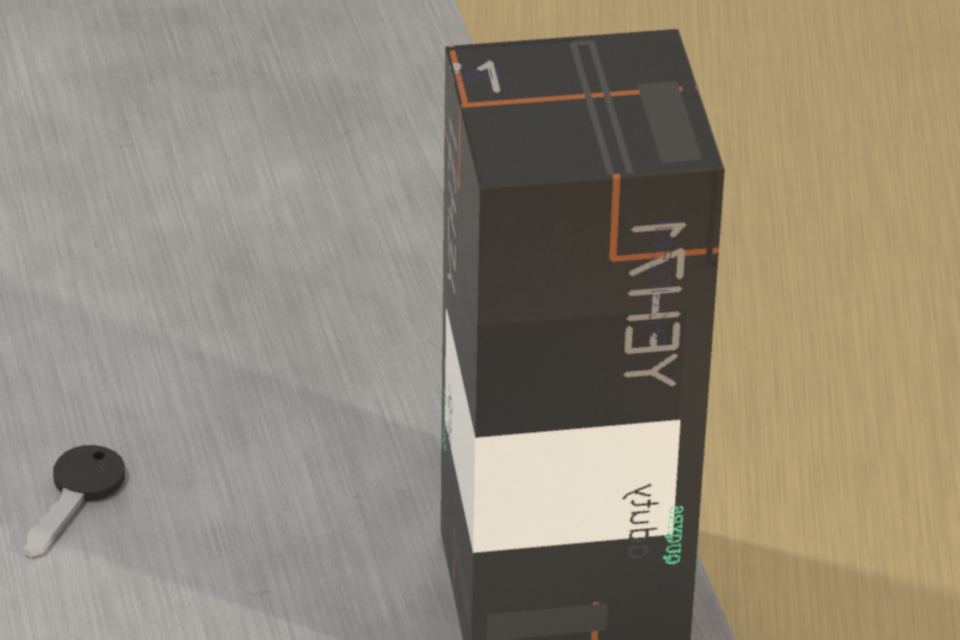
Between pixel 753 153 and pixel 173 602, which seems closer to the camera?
pixel 173 602

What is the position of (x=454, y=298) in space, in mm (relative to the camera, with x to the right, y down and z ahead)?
(-7, -6, 1028)

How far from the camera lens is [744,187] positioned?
126.0 centimetres

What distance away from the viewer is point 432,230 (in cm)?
123.6

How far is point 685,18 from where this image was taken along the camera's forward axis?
133.9cm

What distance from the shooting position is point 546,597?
1050mm

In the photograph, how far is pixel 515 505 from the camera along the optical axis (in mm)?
1025

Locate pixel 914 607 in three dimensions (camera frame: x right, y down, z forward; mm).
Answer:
(133, 88, 1098)

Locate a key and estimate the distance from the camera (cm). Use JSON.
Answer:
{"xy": [77, 486], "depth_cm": 112.7}

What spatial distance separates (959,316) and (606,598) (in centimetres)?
21.4

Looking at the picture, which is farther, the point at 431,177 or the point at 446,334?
the point at 431,177

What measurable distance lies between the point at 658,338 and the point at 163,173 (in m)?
0.316

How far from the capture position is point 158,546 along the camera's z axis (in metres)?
1.112

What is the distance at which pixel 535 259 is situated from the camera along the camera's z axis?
96.8cm

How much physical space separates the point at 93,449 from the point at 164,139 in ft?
0.558

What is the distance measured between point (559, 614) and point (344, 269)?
206mm

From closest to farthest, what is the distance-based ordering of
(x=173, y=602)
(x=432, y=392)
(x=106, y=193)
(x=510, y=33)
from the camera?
(x=173, y=602)
(x=432, y=392)
(x=106, y=193)
(x=510, y=33)

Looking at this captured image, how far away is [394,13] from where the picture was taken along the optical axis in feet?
4.383
